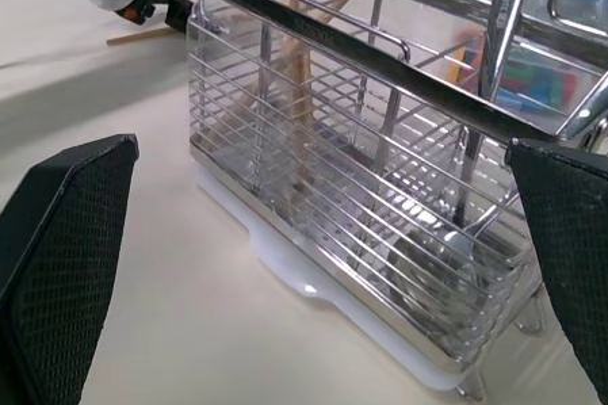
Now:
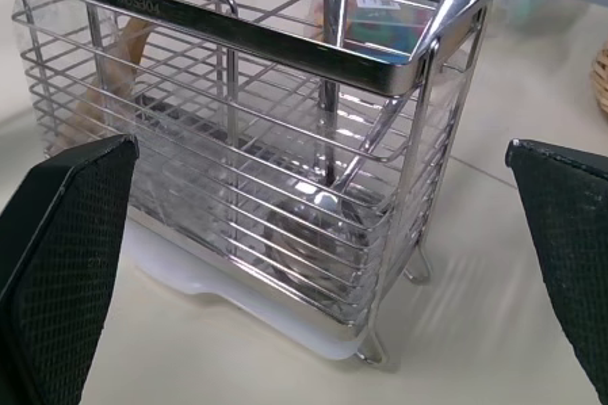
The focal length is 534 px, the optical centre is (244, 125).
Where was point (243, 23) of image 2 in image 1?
[413, 71]
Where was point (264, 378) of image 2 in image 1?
[366, 389]
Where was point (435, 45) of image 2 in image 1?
[603, 123]
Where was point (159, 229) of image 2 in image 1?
[286, 231]
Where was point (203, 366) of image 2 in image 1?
[311, 364]
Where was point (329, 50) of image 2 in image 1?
[496, 110]
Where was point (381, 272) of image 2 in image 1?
[498, 318]
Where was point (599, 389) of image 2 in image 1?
on the gripper
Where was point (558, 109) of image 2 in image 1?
out of view
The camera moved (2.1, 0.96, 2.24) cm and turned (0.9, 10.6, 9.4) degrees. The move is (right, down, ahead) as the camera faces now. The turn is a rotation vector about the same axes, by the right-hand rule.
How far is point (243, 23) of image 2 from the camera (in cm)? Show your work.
Same point in image 1: (413, 71)
Lens distortion: small
Corrected for the turn = (413, 71) rotated by (-0.9, -10.6, -9.4) degrees = (300, 63)
Shift in x = 300 - 243 = 57 px
Pixels from centre = 300 - 244 = 56 px
Depth = (focal length * move right - pixels from centre * move ahead) / shift = (534 * 2.1 - 56 * 2.24) / 57 = (1121.4 - 125.44) / 57 = 995.96 / 57 = 17.5 cm
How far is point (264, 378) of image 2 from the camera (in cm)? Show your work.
Same point in image 1: (366, 389)
Lens distortion: small
Corrected for the turn = (366, 389) rotated by (-0.9, -10.6, -9.4) degrees = (307, 376)
Shift in x = 307 - 264 = 43 px
Pixels from centre = 307 - 244 = 63 px
Depth = (focal length * move right - pixels from centre * move ahead) / shift = (534 * 2.1 - 63 * 2.24) / 43 = (1121.4 - 141.12) / 43 = 980.28 / 43 = 22.8 cm
